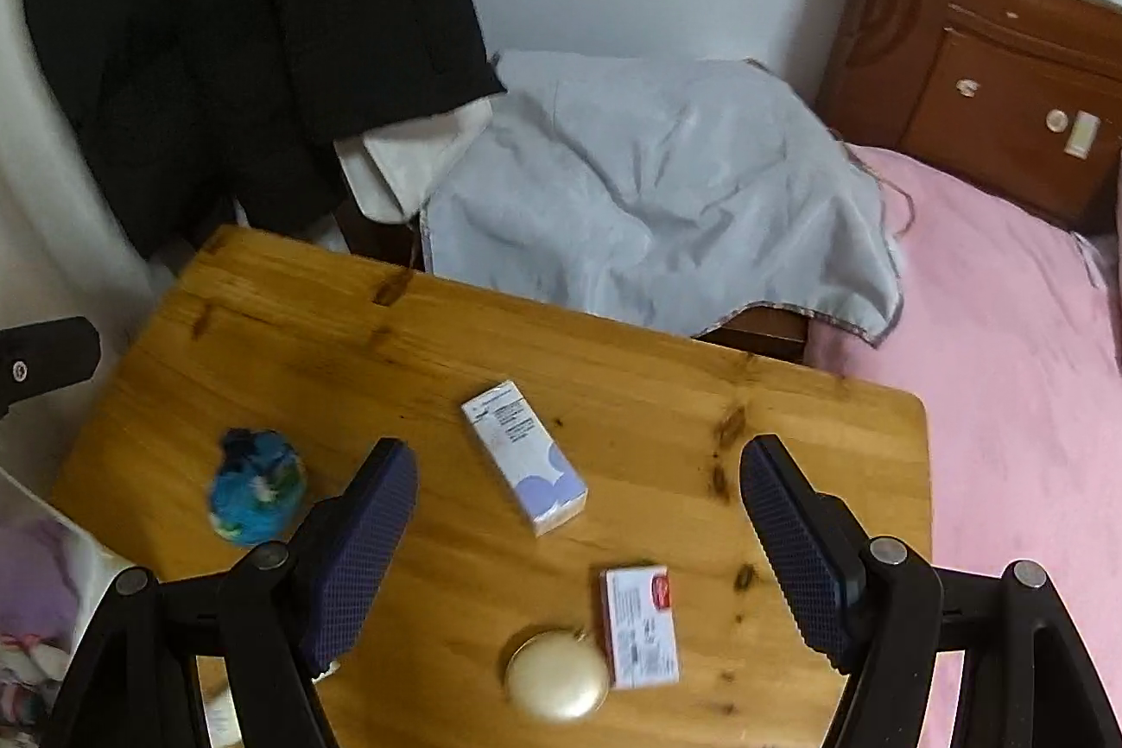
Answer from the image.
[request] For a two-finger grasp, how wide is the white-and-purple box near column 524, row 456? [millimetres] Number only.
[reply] 36
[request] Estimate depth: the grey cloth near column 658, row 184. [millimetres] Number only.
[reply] 589
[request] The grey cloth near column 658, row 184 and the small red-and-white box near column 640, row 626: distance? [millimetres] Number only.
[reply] 462
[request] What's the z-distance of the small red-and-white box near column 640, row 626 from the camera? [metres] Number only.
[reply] 0.248
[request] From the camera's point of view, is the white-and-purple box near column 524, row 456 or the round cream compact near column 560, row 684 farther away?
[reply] white-and-purple box
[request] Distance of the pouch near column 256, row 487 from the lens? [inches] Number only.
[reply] 10.2
